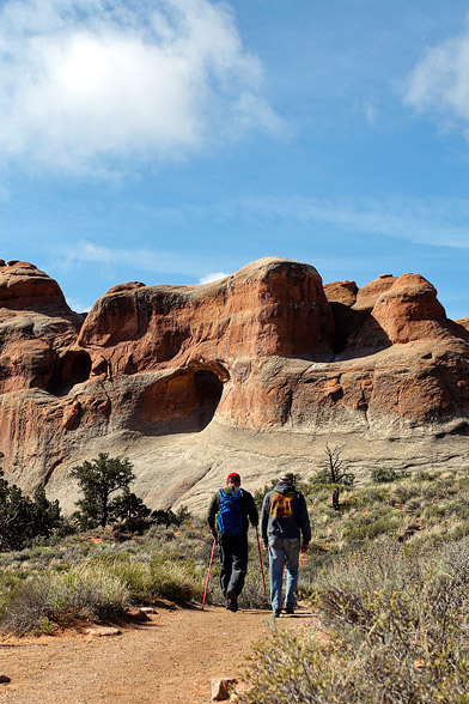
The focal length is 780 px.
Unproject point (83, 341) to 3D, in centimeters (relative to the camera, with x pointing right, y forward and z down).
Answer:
(-1053, 5308, -66)

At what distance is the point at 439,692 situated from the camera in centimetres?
349

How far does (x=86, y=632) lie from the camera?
9.27 metres

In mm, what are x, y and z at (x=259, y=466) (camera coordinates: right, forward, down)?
(1213, 40213, 5935)

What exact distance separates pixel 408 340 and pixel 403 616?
40.6 m

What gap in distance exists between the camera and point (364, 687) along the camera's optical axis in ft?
12.3

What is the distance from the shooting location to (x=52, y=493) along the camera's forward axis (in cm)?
4618

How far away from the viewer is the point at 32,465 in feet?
160

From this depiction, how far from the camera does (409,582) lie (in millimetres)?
6941

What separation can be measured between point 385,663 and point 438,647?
45 cm

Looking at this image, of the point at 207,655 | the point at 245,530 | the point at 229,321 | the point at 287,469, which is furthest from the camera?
the point at 229,321

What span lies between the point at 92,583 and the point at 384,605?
6.02 m

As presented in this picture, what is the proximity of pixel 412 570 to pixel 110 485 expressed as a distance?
27130 millimetres

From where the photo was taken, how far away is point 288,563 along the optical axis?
1037 centimetres

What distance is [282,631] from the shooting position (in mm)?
4656

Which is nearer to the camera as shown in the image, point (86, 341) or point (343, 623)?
point (343, 623)

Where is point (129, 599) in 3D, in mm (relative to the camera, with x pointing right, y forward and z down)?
(-1536, 11186, 3626)

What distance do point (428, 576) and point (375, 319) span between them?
4185 centimetres

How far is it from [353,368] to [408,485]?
1193 centimetres

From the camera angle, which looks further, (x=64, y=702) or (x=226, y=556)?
(x=226, y=556)

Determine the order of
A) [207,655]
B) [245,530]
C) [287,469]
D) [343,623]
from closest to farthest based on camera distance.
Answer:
[343,623] → [207,655] → [245,530] → [287,469]

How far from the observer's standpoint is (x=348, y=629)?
510cm
